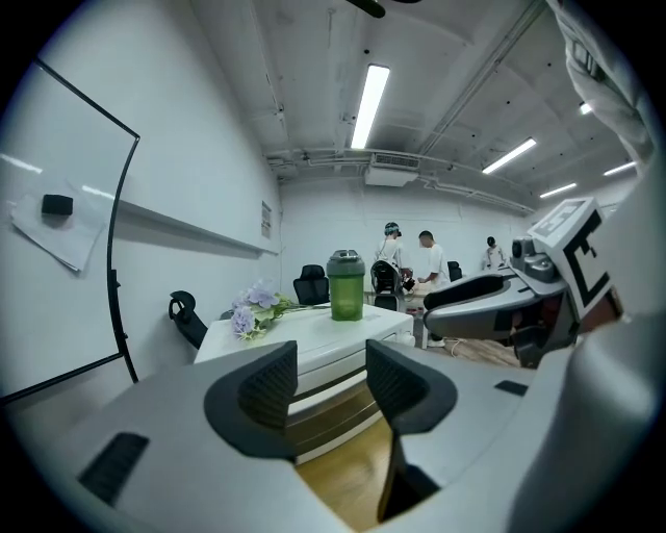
Find the real distance, not the image one, between the point at [430, 159] and the point at [417, 315]. I need it in metres.
Answer:
Around 3.29 m
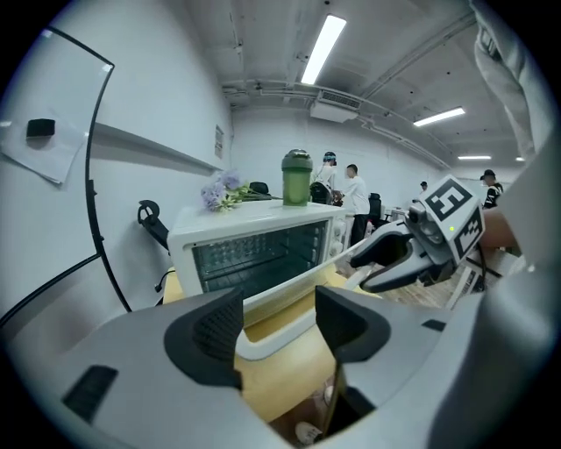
Find the real distance, not the image one, between the point at [320, 177] and the point at [270, 101]. I need it in metres.
Answer:
Around 2.43 m
